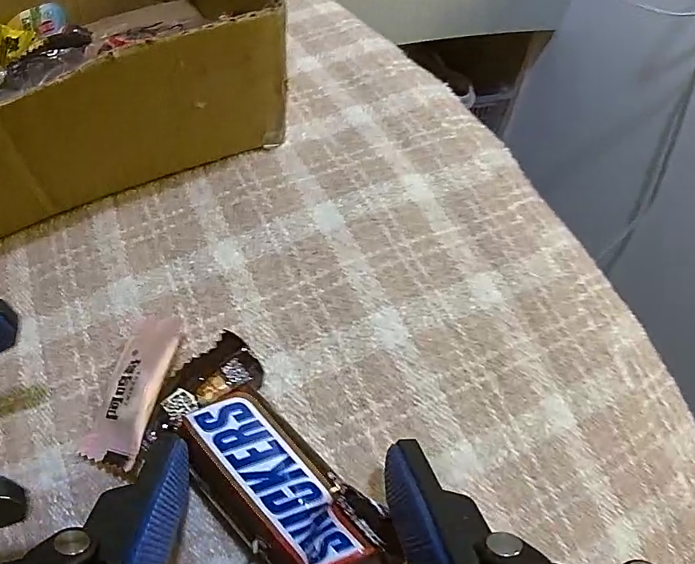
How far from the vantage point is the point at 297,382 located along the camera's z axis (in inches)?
5.82

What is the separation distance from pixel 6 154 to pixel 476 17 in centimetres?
52.8

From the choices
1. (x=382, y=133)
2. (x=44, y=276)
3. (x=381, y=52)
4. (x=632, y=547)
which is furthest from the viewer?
(x=381, y=52)

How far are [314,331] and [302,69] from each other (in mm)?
145

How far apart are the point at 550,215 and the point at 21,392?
0.215 meters

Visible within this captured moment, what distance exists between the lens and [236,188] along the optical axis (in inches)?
7.34

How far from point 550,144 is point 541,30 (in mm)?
172

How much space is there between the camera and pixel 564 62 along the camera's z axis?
585 mm

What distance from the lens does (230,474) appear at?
0.113 metres

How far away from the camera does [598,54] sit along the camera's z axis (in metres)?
0.527

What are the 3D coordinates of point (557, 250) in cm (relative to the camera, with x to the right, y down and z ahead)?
(8.5, -1.4, 18.7)

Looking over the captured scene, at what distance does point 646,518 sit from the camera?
0.132 m

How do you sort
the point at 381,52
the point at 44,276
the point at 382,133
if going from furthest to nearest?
the point at 381,52, the point at 382,133, the point at 44,276

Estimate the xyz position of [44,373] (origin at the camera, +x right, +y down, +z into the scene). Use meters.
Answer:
(-0.100, 0.029, 0.139)

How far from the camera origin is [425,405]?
0.147 metres

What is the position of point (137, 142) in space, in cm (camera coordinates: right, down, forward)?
(-7.5, -5.2, 16.3)

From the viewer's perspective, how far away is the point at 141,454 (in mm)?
126

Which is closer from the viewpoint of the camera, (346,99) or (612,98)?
(346,99)

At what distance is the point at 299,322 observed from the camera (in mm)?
159

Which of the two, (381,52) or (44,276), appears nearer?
(44,276)

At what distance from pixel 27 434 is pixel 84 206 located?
0.308ft

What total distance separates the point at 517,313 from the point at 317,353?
7.2 cm

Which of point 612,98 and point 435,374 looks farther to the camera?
point 612,98
